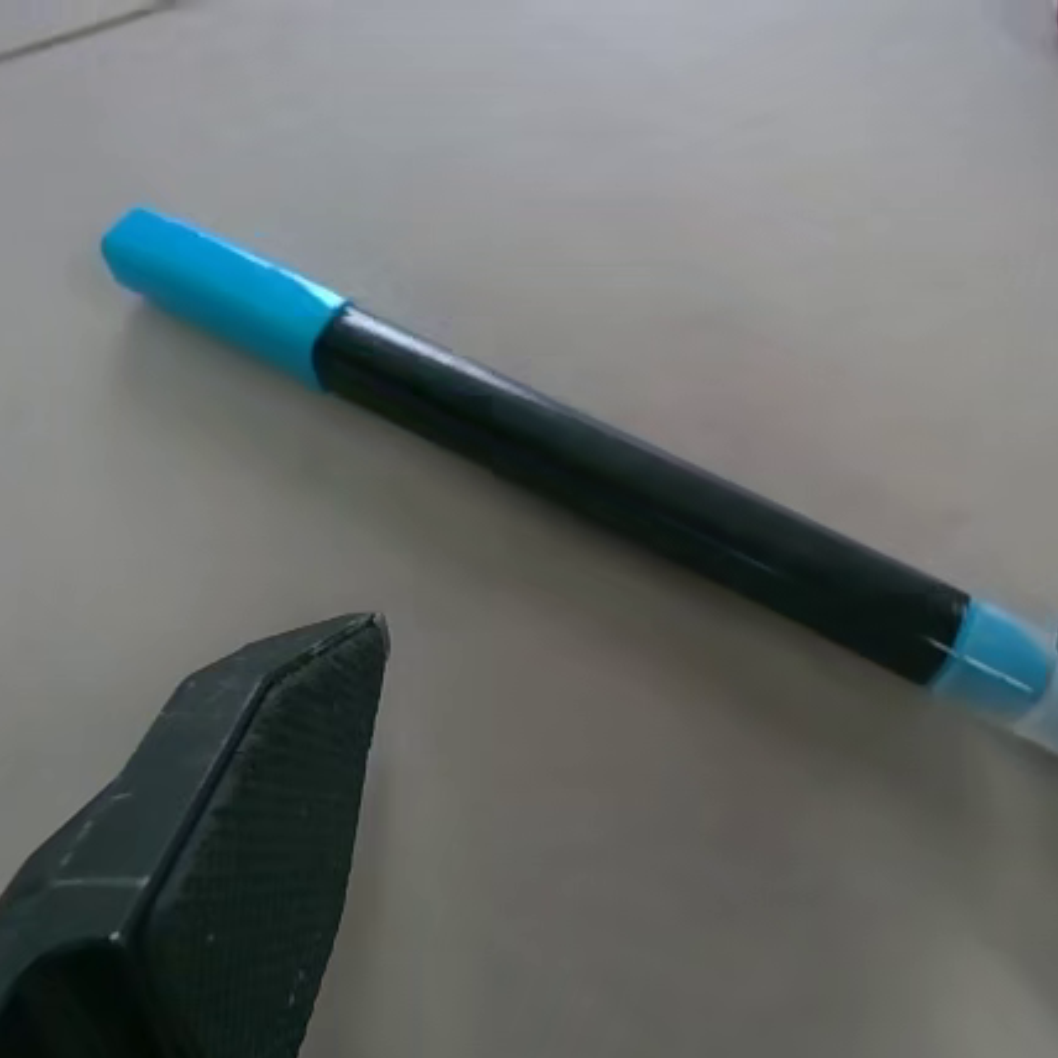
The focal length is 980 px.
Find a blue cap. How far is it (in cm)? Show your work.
Location: (236, 295)
Edge pixels: (204, 326), (243, 249)
Span in the image = sqrt((243 - 204)^2 + (326 - 249)^2) = 86 px
Physical span: about 1.1 cm
Depth = focal length * physical span / span in the image = 980 * 1.1 / 86 = 12.5 cm
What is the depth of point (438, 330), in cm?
12.7
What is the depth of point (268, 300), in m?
0.120
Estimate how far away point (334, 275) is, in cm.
13.0
